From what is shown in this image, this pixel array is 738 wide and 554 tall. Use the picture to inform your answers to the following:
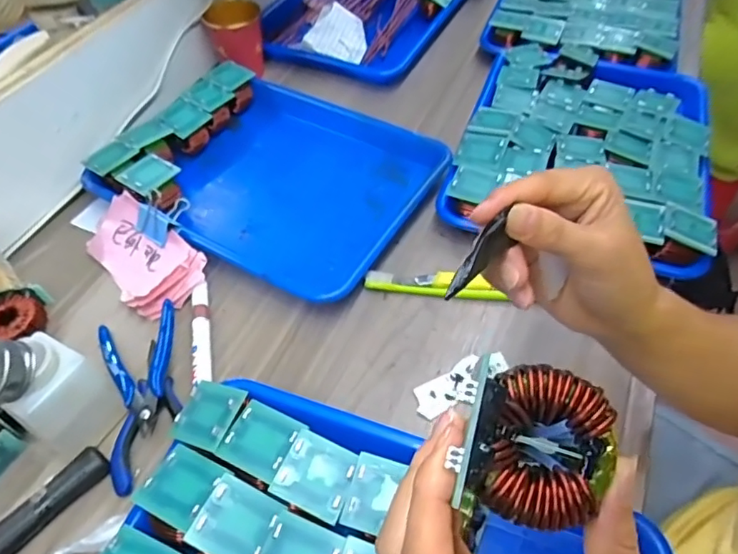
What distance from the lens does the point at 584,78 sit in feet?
2.093

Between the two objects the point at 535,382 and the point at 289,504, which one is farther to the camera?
the point at 289,504

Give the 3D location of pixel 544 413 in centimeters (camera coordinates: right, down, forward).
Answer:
(5.3, 4.1, 16.4)

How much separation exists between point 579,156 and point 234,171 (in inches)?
14.75

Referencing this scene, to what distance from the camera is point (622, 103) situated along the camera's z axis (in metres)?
0.606

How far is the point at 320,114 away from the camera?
658 millimetres

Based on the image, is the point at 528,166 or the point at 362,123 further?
the point at 362,123

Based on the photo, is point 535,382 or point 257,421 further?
point 257,421

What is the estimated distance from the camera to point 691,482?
0.477 m

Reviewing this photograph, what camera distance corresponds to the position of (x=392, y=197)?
57.4cm

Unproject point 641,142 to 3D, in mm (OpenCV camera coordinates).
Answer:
(280, -139, 561)

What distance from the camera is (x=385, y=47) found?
763mm

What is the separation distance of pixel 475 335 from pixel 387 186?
0.206 metres

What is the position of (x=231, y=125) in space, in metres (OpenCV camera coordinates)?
(-0.167, -0.183, 0.659)

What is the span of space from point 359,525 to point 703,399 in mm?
233

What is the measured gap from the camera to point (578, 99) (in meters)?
0.611

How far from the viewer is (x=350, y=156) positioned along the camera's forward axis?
629 mm

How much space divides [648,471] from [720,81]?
874 millimetres

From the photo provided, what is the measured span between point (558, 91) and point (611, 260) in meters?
0.434

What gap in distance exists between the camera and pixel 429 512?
0.156 metres

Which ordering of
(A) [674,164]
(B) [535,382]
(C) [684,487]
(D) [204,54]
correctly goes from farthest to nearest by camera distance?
(D) [204,54], (A) [674,164], (C) [684,487], (B) [535,382]

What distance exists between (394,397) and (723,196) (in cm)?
145.1

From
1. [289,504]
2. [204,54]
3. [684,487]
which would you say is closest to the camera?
[289,504]
